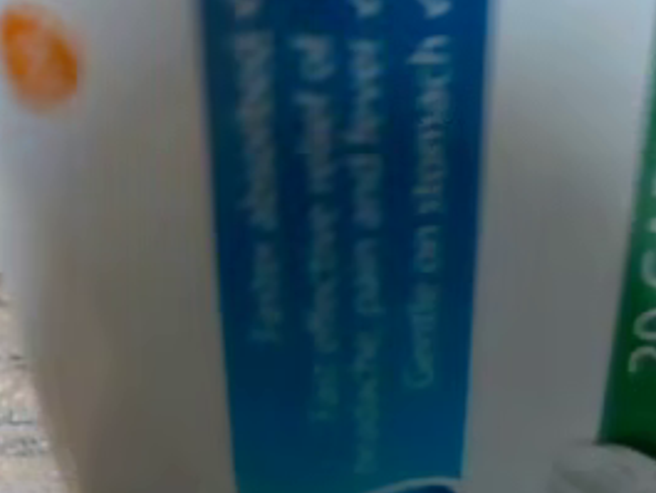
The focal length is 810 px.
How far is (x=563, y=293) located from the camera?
45 millimetres

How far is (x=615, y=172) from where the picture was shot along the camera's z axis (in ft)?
0.136

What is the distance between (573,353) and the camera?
0.153 ft

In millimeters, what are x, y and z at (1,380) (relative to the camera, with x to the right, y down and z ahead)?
(-34, 14, 87)

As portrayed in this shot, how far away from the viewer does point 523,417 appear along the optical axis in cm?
4.9

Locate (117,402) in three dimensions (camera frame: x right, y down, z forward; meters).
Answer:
(-0.013, 0.010, 0.051)

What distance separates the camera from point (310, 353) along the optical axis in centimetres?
4.8

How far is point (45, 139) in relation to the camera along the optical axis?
0.044m

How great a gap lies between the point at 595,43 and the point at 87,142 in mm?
26

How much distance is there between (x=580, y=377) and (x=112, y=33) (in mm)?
32

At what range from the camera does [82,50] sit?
4.1 centimetres

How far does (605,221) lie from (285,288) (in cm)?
1.8

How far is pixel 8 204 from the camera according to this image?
0.153 ft

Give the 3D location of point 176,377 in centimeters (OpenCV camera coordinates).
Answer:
(-0.9, 0.8, 4.9)

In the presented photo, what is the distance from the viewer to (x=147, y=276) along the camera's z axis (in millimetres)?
47

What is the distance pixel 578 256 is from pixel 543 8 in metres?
0.014
